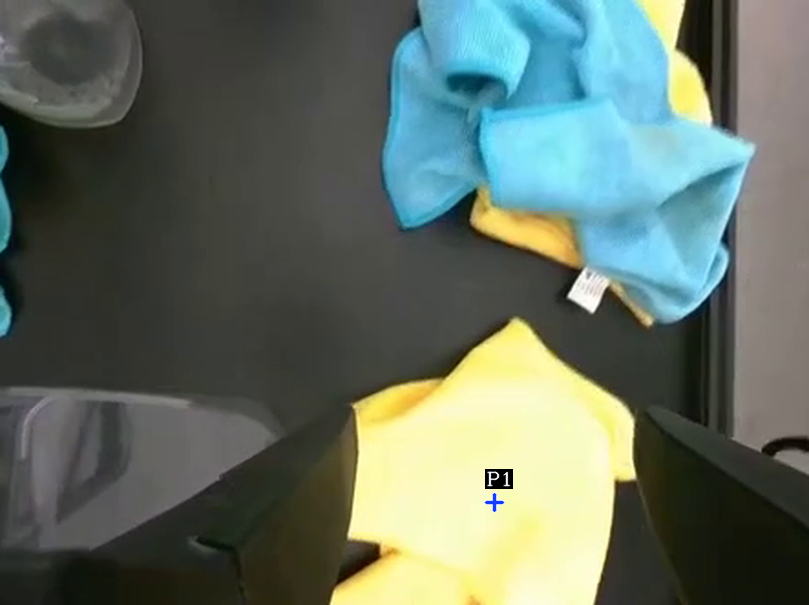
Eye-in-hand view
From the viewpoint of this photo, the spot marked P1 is 352 mm away.
